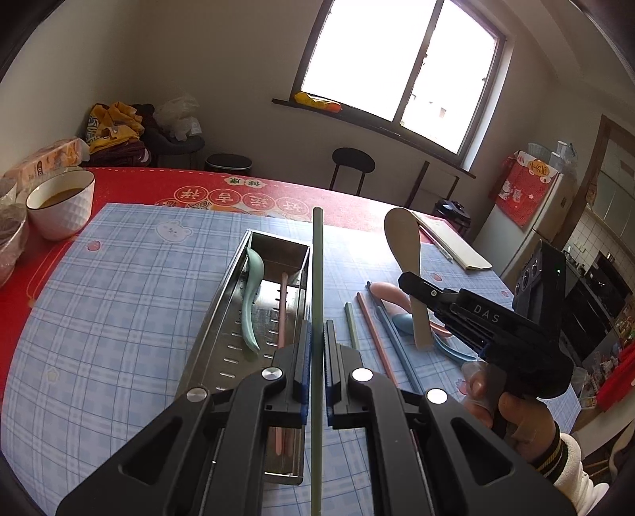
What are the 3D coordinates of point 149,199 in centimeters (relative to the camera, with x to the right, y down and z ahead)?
(-32.5, -12.7, 38.5)

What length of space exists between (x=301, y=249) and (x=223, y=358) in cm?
18.0

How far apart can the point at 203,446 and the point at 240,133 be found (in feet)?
4.307

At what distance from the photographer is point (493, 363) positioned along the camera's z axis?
133 millimetres

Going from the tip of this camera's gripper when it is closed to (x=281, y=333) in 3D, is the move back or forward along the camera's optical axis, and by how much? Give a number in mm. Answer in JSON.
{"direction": "forward", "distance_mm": 123}

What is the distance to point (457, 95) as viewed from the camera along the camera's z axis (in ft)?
4.137

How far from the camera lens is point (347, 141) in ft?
4.077

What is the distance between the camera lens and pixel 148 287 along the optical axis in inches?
9.51

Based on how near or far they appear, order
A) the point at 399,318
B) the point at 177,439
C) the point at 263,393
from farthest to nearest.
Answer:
1. the point at 399,318
2. the point at 263,393
3. the point at 177,439

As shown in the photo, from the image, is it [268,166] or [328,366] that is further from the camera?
[268,166]

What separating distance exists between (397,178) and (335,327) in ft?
4.684

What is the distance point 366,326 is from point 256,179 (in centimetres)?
46.2

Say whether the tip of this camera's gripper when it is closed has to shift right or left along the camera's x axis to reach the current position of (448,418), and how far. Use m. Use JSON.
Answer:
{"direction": "right", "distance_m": 0.039}

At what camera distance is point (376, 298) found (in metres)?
0.344

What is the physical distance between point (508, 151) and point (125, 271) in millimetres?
2377

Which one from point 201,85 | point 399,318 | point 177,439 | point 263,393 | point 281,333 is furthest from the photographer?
point 201,85

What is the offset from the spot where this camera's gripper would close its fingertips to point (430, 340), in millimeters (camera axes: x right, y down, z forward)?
(107, 37, 72)

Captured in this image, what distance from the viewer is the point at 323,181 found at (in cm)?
136.5

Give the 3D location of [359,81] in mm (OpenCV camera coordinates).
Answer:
(263, -1089, 1142)

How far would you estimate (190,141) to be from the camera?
87.4cm

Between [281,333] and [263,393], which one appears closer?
[263,393]

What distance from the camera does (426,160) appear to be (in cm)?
141.1

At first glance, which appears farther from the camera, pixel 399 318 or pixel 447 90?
pixel 447 90

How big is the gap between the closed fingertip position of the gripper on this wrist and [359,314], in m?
0.196

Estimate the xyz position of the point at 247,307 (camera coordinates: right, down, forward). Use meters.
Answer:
(-0.073, 0.046, 0.254)

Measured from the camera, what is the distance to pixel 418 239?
9.23 inches

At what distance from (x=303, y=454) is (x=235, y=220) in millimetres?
372
